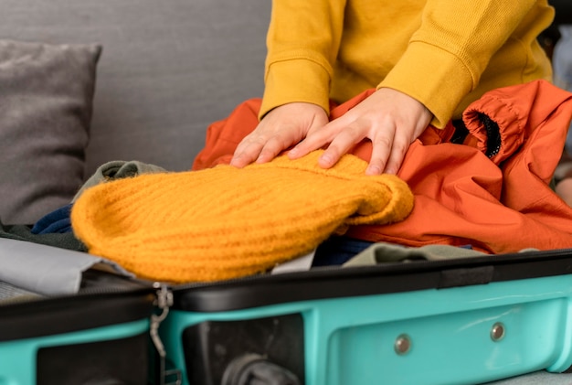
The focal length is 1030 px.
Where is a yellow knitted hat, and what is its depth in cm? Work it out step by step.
Pixel: (230, 217)
Edges: (77, 236), (411, 195)
Span in the image = sqrt((411 - 77)^2 + (236 - 195)^2) = 337 px
Real span ≈ 25.0 cm
Depth = focal length * real span / span in the image = 1030 * 25.0 / 337 = 76.4 cm
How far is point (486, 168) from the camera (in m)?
0.89
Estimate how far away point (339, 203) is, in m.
0.77
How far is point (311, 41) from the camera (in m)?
1.06
